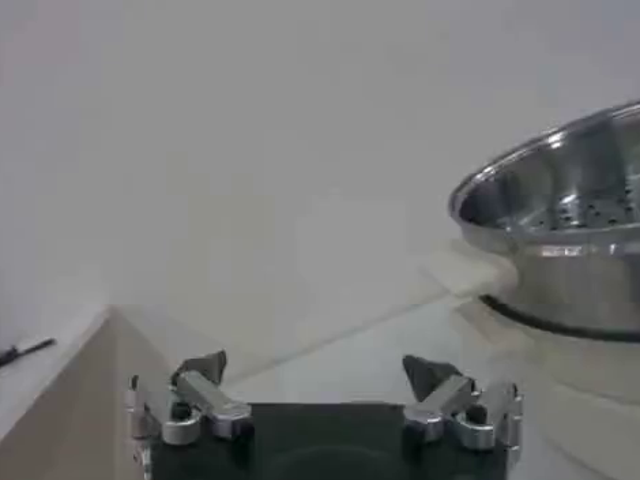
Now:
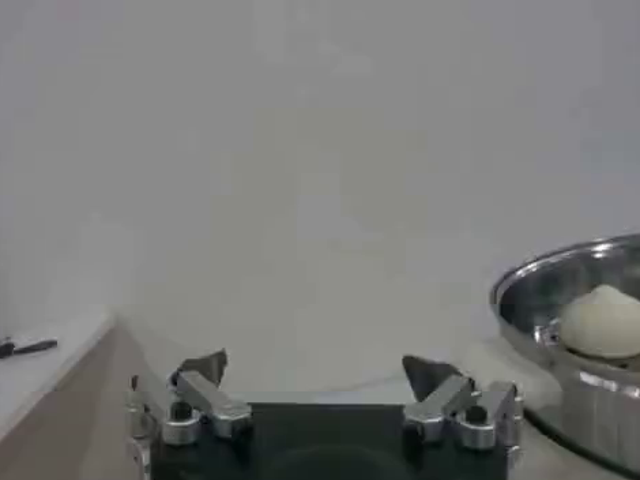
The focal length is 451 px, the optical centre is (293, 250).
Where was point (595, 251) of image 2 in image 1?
[552, 142]
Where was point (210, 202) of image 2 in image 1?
[176, 178]
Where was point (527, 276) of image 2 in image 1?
[487, 178]
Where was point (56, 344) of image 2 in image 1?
[54, 341]
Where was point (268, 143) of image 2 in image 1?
[221, 107]
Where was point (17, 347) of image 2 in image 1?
[19, 350]
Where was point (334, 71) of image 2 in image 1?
[270, 20]
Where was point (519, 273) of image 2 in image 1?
[479, 177]
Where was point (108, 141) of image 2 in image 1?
[64, 137]
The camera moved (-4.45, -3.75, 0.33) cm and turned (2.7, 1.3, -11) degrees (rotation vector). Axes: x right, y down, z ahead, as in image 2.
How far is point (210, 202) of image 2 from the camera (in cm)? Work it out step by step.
In image 1: (176, 178)
Lens distortion: small
Corrected for the turn = (176, 178) rotated by (-2.7, -1.3, 11) degrees = (180, 177)
Shift in x = 180 - 210 = -30 px
Pixels from centre = 180 - 293 = -113 px
Depth = (focal length * move right - pixels from centre * move ahead) / shift = (451 * (-4.45) - (-113) * 0.33) / (-30) = (-2006.95 - (-37.29)) / (-30) = -1969.66 / (-30) = 65.7 cm
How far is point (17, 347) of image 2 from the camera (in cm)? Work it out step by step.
In image 1: (19, 350)
Lens distortion: small
Corrected for the turn = (19, 350) rotated by (-2.7, -1.3, 11) degrees = (-14, 317)
Shift in x = -14 - 17 = -31 px
Pixels from centre = -14 - 293 = -307 px
Depth = (focal length * move right - pixels from centre * move ahead) / shift = (451 * (-4.45) - (-307) * 0.33) / (-31) = (-2006.95 - (-101.31)) / (-31) = -1905.64 / (-31) = 61.5 cm
